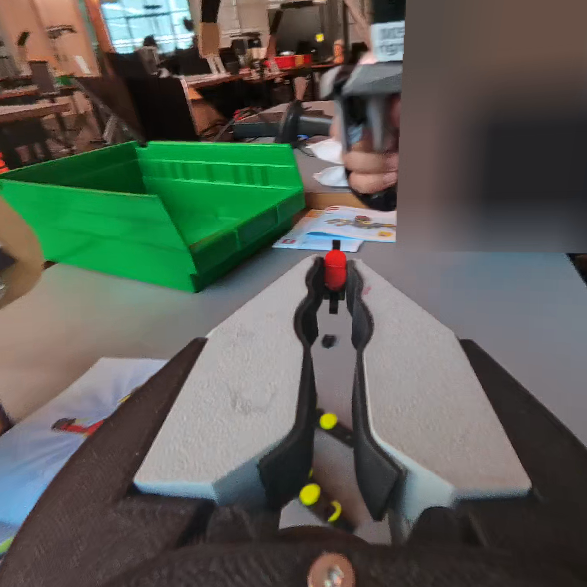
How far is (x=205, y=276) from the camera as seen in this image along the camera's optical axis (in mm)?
414

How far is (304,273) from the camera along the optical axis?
0.120 meters

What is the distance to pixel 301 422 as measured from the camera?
74 mm

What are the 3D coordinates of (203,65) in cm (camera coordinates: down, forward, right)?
(-197.7, 359.9, -75.0)

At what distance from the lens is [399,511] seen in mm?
73

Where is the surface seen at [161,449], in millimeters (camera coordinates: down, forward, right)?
(27, 72, -22)

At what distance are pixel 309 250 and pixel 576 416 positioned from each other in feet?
1.023

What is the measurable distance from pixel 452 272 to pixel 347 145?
163 millimetres

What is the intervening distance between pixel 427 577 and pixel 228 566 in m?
0.025

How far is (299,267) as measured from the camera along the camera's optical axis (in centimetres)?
12.3

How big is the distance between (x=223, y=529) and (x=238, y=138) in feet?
3.558

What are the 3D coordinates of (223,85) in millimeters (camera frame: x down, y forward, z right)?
(-1855, 3677, -596)

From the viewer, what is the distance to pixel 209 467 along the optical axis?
2.69 inches

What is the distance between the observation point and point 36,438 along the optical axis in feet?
0.836

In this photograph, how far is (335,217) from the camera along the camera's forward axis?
525mm

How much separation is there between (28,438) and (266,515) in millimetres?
239

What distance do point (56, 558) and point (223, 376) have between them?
38 mm

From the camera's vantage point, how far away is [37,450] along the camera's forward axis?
24.6cm
